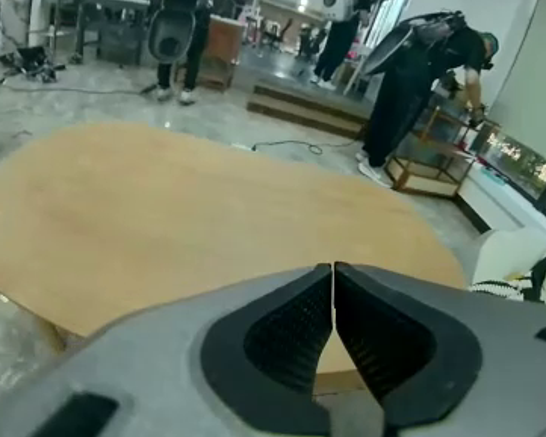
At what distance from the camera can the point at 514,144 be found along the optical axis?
1.204 metres

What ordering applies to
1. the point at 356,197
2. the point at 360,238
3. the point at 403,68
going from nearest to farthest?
the point at 360,238
the point at 356,197
the point at 403,68

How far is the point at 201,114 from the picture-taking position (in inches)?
67.06

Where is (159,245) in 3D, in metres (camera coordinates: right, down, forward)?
(-0.166, 0.044, 0.343)

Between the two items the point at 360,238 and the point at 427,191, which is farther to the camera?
the point at 427,191

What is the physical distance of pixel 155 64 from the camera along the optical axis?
231.3cm

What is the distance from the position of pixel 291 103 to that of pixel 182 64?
130.7 cm

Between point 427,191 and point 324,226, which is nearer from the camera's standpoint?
point 324,226

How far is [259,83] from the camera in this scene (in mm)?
2146

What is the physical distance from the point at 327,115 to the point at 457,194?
5.075ft

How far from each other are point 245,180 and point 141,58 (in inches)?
115.69

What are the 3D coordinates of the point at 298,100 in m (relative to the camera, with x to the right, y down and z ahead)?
(0.241, -1.247, 2.214)

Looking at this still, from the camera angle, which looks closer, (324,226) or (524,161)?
(324,226)

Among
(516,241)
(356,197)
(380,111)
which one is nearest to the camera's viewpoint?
(356,197)

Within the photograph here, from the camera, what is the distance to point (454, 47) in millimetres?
825

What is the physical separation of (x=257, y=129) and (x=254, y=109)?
407 mm

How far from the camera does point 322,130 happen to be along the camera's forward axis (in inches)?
82.87

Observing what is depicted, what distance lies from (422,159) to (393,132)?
64.2 centimetres

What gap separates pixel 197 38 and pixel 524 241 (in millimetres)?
2672

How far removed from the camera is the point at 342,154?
70.64 inches

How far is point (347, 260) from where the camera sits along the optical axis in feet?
1.323

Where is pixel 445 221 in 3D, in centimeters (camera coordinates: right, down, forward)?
(122.3, 8.9, 139.6)

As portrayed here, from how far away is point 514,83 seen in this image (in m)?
1.033
